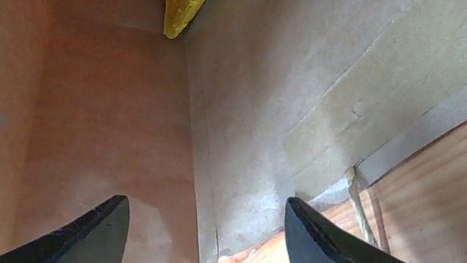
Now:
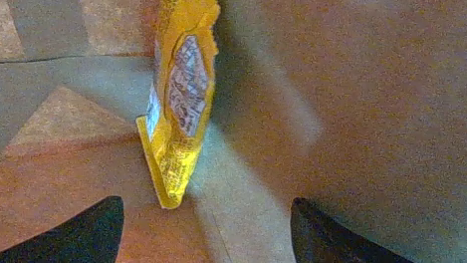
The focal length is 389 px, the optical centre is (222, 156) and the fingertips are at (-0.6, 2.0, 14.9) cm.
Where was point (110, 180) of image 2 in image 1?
[138, 9]
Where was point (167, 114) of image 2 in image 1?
out of view
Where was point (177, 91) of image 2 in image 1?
out of view
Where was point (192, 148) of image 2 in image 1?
out of view
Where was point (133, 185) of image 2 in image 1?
[152, 17]
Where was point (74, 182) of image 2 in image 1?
[115, 1]
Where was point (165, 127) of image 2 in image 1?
out of view
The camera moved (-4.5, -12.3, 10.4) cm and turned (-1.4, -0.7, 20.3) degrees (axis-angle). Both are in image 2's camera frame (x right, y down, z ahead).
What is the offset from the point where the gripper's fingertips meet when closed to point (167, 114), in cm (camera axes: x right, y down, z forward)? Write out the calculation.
In image 1: out of view, so can't triangulate
Estimated depth ~ 19.1 cm
Right of the camera = (x - centre x) * depth / focal length = (167 - 222) * 19.1 / 389 = -2.7 cm
Down from the camera = (y - centre y) * depth / focal length = (114 - 156) * 19.1 / 389 = -2.1 cm
Offset = (right, down, depth) - fingertips = (-2.7, -2.1, 19.1) - (-0.6, 2.0, 14.9) = (-2.1, -4.1, 4.2) cm
Between the fingers? no
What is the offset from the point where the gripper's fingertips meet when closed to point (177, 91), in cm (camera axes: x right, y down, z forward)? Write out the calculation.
In image 1: out of view, so can't triangulate
Estimated depth ~ 17.2 cm
Right of the camera = (x - centre x) * depth / focal length = (177 - 222) * 17.2 / 389 = -2.0 cm
Down from the camera = (y - centre y) * depth / focal length = (91 - 156) * 17.2 / 389 = -2.9 cm
Offset = (right, down, depth) - fingertips = (-2.0, -2.9, 17.2) - (-0.6, 2.0, 14.9) = (-1.4, -4.9, 2.3) cm
Between the fingers? no
